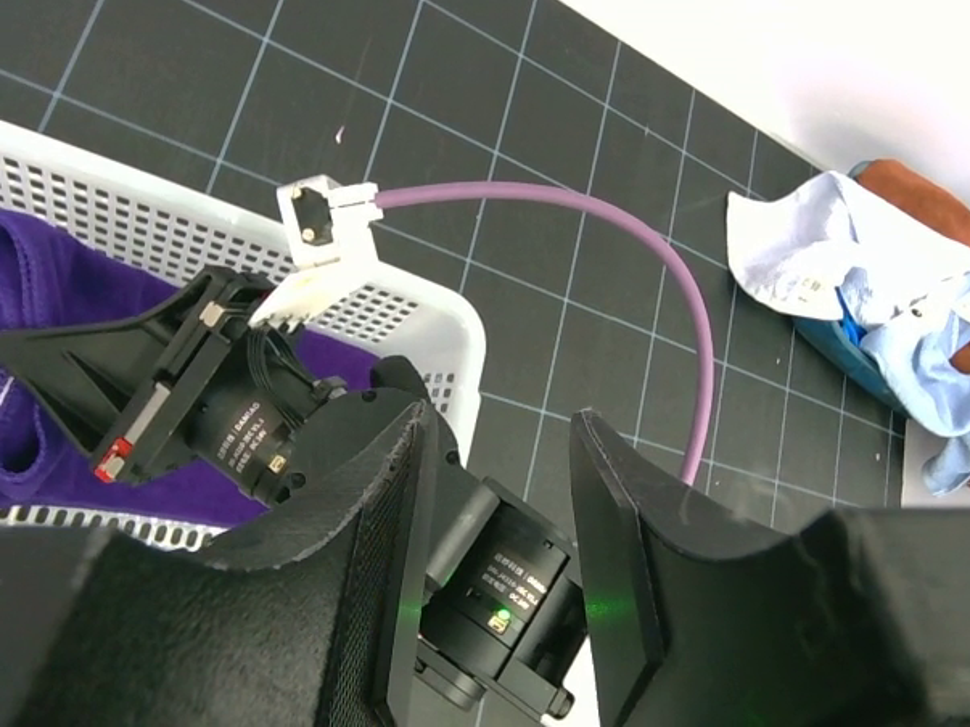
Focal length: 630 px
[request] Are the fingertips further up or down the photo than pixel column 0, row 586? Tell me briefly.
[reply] In the photo, the fingertips appear further up.
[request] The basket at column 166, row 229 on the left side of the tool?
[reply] yep
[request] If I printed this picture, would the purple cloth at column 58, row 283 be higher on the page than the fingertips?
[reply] Yep.
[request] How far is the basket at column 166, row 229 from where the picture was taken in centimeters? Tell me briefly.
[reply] I'd say 36.8 centimetres.
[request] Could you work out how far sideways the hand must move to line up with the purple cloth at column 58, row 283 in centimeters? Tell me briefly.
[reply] Around 21.5 centimetres left.
